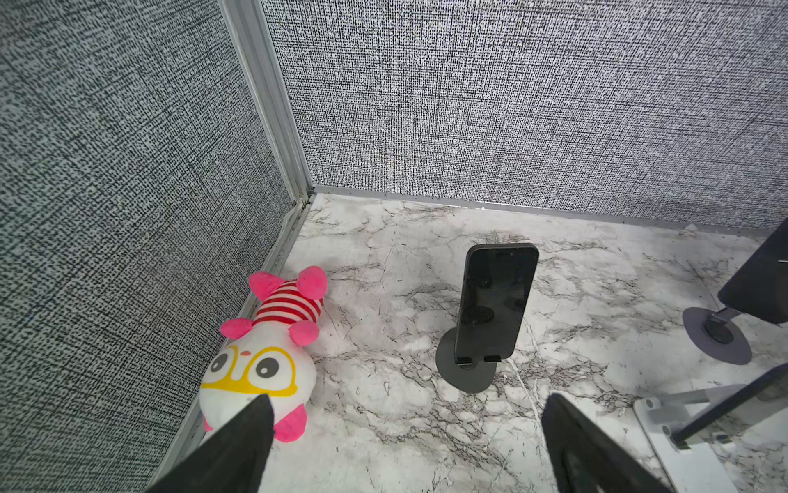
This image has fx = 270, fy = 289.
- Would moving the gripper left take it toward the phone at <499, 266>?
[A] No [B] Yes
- A
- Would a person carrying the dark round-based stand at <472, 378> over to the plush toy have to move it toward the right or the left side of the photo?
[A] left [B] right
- A
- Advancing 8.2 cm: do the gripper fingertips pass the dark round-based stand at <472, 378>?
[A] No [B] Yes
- A
